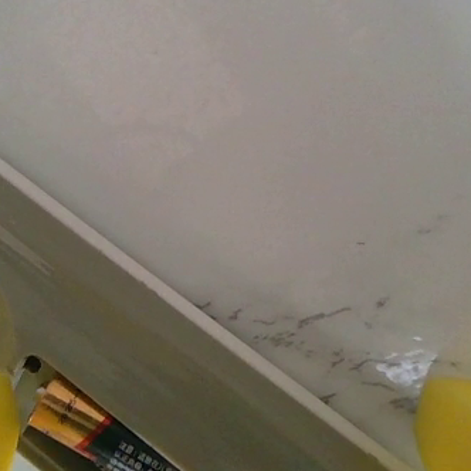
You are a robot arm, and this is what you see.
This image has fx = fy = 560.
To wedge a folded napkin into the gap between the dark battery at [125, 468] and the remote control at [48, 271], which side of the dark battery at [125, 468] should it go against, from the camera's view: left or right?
Left
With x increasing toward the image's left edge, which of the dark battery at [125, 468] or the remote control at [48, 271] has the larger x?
The remote control
